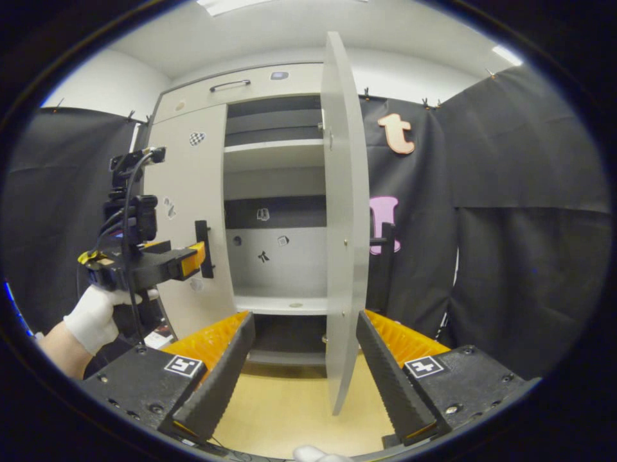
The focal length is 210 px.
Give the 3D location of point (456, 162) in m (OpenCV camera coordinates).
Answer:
(0.723, -0.404, 0.805)

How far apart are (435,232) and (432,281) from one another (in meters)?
0.261

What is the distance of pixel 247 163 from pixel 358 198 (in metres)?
0.481

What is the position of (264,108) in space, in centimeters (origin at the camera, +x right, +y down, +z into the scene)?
(-11.1, -38.0, 47.7)

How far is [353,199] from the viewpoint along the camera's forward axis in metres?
0.170

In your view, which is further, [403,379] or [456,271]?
[456,271]

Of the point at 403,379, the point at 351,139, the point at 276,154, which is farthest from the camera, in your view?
the point at 276,154

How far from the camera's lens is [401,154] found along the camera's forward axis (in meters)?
0.828

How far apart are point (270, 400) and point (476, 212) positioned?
1.244 m

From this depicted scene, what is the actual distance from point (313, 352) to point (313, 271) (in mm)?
344

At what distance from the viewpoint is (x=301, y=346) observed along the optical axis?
616 mm

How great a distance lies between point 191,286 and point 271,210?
1.397 ft

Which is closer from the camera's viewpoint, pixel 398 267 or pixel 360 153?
pixel 360 153

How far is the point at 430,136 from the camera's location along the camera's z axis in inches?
31.79

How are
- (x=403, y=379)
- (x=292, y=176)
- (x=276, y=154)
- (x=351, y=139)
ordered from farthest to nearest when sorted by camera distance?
1. (x=292, y=176)
2. (x=276, y=154)
3. (x=351, y=139)
4. (x=403, y=379)

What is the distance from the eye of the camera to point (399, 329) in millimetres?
108

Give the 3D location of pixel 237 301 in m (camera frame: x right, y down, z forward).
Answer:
(-0.212, 0.236, 0.576)

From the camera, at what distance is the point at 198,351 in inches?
3.20

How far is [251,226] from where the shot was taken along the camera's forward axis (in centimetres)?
78.7

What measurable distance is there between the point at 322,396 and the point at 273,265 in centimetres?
57.9

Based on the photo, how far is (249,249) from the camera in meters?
0.801

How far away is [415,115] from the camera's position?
800 millimetres

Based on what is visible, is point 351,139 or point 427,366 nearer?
point 427,366
